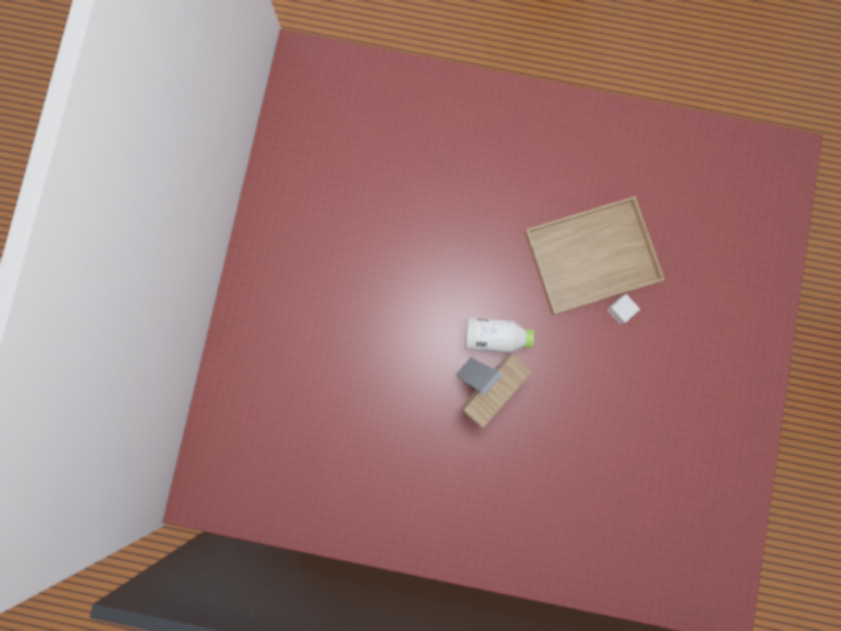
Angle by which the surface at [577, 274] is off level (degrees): 0
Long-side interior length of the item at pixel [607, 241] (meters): 0.197
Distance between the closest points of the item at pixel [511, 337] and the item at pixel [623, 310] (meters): 0.142
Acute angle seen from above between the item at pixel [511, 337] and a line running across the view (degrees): 5
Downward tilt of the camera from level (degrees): 84
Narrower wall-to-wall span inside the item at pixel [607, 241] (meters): 0.151
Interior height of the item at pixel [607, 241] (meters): 0.019
